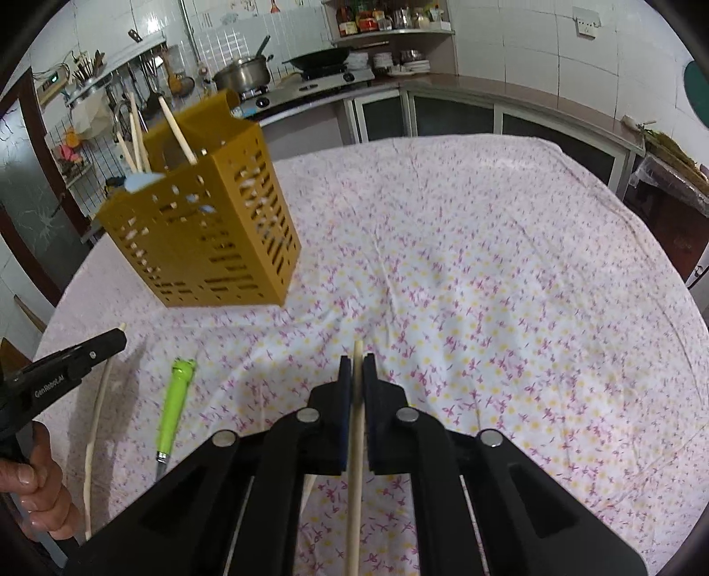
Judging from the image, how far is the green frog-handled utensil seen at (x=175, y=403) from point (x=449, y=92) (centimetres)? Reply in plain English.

Looks like 126.9 cm.

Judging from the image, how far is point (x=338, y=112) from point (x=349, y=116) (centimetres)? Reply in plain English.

Looks like 5.9 cm.

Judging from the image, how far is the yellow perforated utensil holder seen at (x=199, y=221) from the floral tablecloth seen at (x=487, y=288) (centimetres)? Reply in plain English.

Looks like 21.5 cm.

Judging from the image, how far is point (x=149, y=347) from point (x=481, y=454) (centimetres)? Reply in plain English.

Looks like 28.2 cm.

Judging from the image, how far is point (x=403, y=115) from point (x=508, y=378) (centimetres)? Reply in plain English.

Looks like 138.8 cm.

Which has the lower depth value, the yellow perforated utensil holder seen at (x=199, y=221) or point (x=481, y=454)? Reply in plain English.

Point (x=481, y=454) sits closer.

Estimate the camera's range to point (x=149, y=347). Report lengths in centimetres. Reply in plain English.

That's 20.9 cm.

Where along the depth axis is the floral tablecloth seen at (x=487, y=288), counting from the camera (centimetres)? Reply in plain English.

It's roughly 19.3 cm from the lens.

